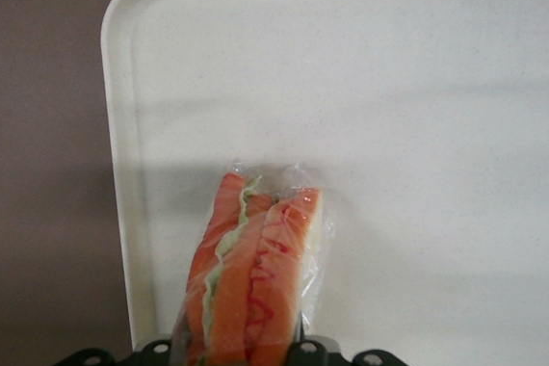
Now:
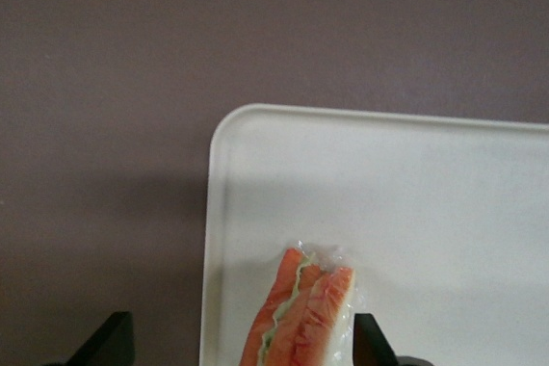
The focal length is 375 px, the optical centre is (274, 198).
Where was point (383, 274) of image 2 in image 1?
[356, 194]
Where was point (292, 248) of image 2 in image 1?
[230, 173]
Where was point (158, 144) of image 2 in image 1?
[39, 54]
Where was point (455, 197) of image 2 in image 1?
[441, 78]
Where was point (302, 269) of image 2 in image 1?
[248, 195]
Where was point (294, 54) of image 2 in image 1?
out of view
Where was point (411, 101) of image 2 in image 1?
out of view
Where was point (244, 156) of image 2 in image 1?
[152, 54]
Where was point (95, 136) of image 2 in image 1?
out of view
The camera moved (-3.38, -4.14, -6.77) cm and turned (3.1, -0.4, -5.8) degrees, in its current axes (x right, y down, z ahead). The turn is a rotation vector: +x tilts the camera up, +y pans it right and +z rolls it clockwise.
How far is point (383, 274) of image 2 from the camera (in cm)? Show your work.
Same point in image 1: (356, 194)
Lens distortion: small
Without the rotation = (356, 194) rotated by (-3.1, 0.4, 5.8) degrees = (358, 223)
Shift in y = 223 − 274 = -51 px
Pixels from centre = 223 − 198 = 25 px
Depth = (focal length × move down − pixels from centre × move ahead) / shift = (375 × (-4.14) − 25 × (-6.77)) / (-51) = (-1552.5 − (-169.25)) / (-51) = -1383.25 / (-51) = 27.1 cm
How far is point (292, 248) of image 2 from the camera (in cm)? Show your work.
Same point in image 1: (230, 173)
Lens distortion: small
Without the rotation = (230, 173) rotated by (-3.1, 0.4, 5.8) degrees = (234, 189)
Shift in y = 189 − 248 = -59 px
Pixels from centre = 189 − 198 = -9 px
Depth = (focal length × move down − pixels from centre × move ahead) / shift = (375 × (-4.14) − (-9) × (-6.77)) / (-59) = (-1552.5 − 60.93) / (-59) = -1613.43 / (-59) = 27.3 cm
